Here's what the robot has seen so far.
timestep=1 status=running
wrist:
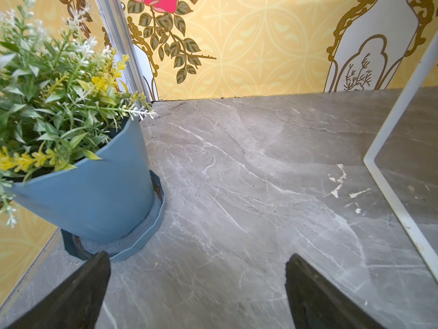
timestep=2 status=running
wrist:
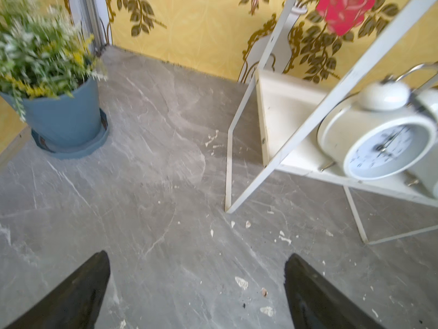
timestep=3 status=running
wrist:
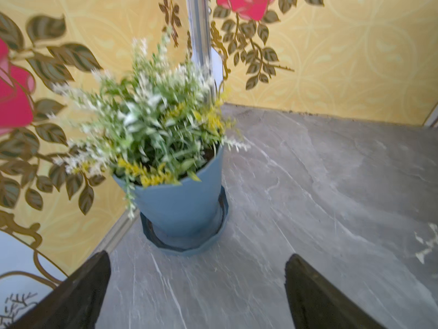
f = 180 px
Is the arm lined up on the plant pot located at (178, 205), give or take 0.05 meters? yes
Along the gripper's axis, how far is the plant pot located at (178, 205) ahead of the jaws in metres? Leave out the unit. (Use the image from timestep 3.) 0.085
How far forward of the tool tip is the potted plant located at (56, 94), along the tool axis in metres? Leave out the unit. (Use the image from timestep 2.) 0.207
